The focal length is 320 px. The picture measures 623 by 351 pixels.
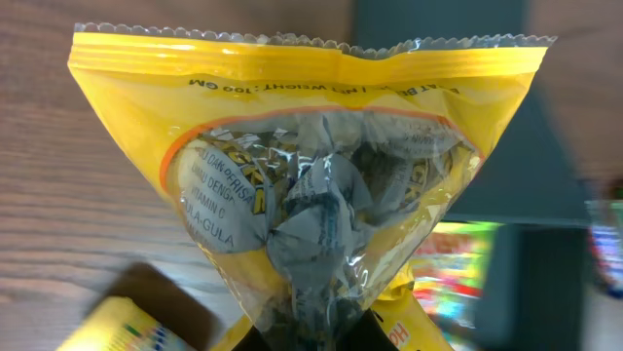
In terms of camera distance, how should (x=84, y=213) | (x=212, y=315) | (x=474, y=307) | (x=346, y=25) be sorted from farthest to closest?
(x=474, y=307)
(x=346, y=25)
(x=212, y=315)
(x=84, y=213)

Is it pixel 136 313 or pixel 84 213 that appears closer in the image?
pixel 136 313

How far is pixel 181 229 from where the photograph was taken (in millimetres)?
253

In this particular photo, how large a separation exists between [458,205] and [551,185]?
0.312 ft

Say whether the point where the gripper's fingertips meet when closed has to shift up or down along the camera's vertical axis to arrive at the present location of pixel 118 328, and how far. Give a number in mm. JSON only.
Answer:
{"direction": "down", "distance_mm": 63}

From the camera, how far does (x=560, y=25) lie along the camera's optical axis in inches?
13.39

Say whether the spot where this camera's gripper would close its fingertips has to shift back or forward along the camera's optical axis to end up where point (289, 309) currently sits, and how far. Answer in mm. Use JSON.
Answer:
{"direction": "back", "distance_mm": 27}

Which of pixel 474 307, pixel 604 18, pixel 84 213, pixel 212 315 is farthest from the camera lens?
pixel 604 18

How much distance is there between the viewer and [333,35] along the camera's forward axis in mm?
281

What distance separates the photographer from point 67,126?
23.4 cm

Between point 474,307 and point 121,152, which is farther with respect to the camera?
point 474,307

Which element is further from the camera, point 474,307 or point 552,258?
point 474,307

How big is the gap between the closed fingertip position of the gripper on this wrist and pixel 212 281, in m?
0.191

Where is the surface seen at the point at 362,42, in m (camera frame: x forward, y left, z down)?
(0.287, -0.045, -0.121)

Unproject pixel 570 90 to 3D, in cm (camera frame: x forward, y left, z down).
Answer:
(34.4, -28.3, -9.4)

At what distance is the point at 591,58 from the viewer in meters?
0.350

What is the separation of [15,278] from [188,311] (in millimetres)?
123

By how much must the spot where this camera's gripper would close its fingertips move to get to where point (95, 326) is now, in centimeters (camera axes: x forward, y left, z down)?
(10.1, 13.6, 6.0)

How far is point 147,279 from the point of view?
0.248 metres

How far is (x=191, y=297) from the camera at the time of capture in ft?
0.837

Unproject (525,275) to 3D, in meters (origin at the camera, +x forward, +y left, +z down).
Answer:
(0.312, -0.211, 0.099)

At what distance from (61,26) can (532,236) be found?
44.4cm

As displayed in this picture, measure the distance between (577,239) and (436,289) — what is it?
4.96 inches

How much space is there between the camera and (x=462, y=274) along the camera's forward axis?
301 mm

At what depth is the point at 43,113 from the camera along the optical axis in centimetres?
23.1

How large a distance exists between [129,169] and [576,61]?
1.514 ft

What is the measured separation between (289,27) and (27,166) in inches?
8.97
